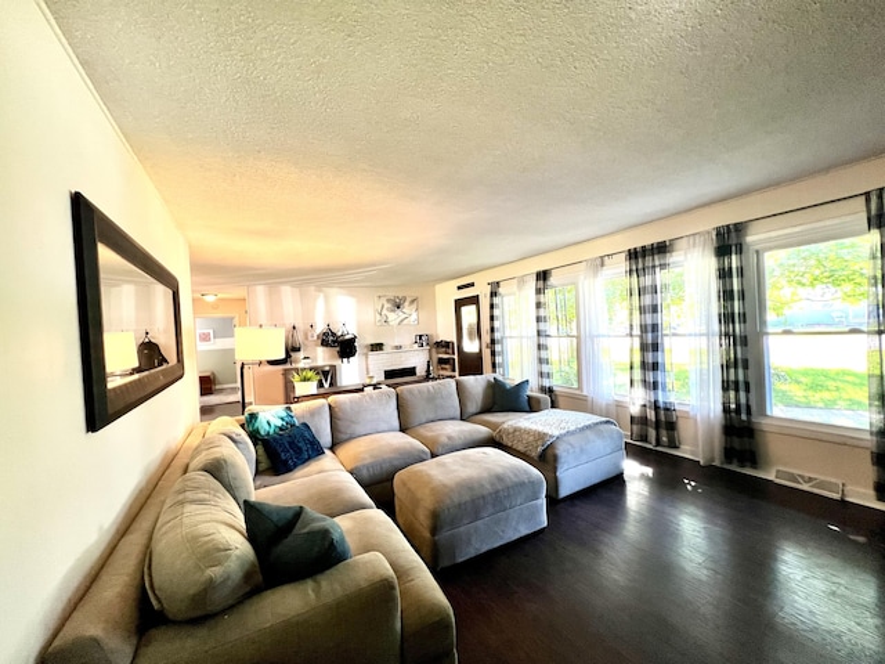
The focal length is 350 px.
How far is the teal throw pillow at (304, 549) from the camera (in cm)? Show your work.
Opposite edges: (250, 544), (349, 544)
Physical size ≈ 32.8 cm
Size in pixels = 349 − 250 = 99 px
Depth = focal length × physical size ÷ size in pixels = 350 × 32.8 ÷ 99 = 116.0 cm
